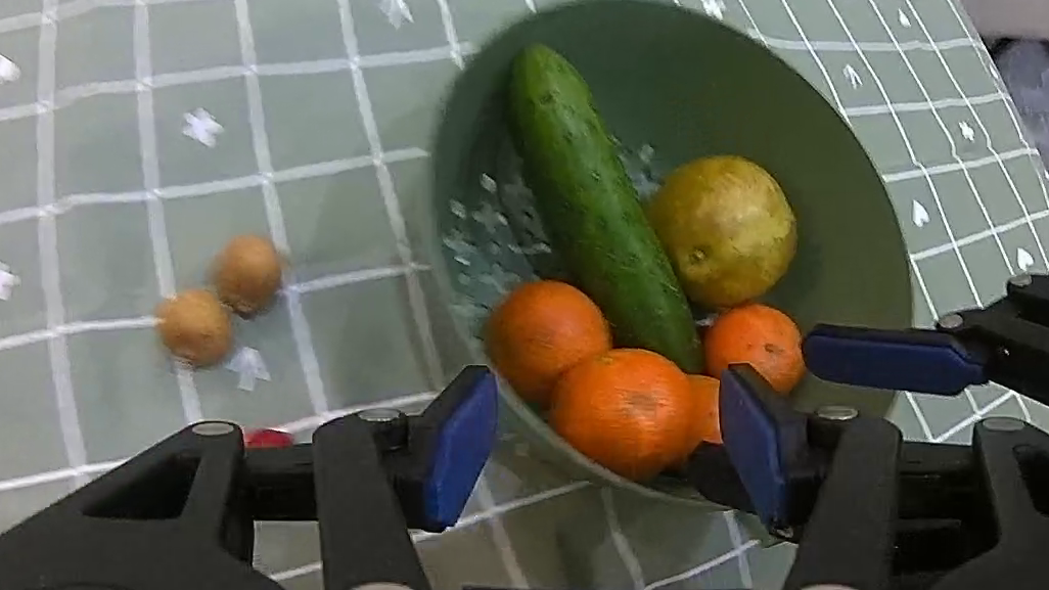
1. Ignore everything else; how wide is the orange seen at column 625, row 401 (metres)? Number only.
0.045
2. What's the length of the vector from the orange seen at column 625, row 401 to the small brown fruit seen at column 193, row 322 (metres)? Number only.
0.146
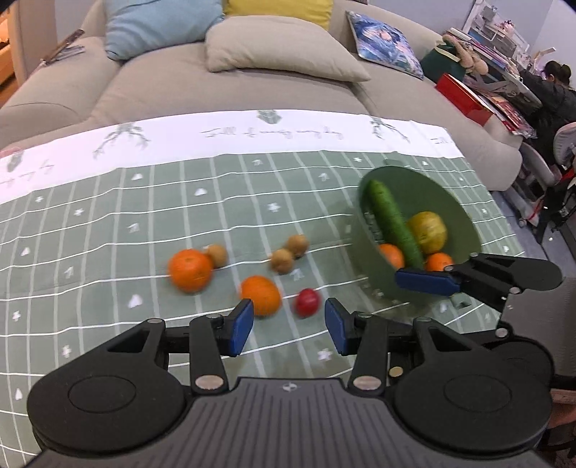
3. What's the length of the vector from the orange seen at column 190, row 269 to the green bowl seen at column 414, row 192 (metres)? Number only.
0.321
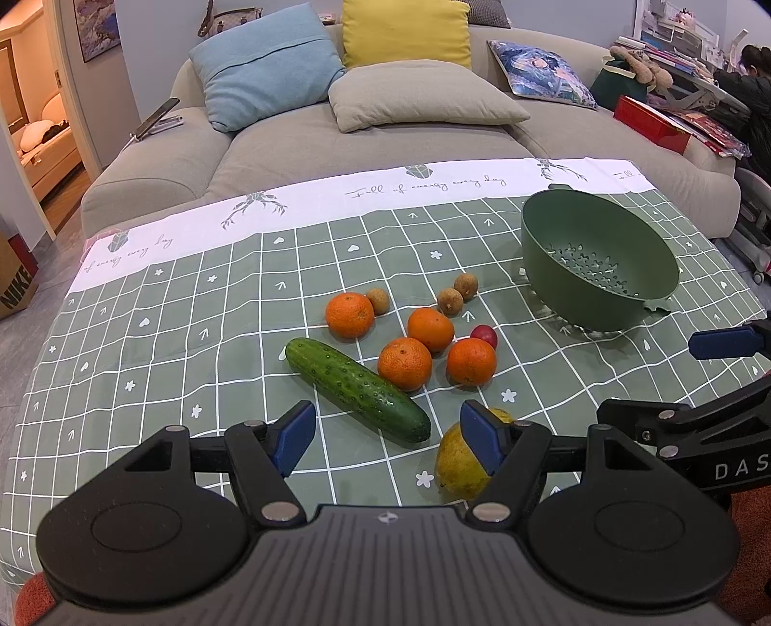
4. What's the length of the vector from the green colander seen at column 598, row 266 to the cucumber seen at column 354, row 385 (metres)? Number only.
0.358
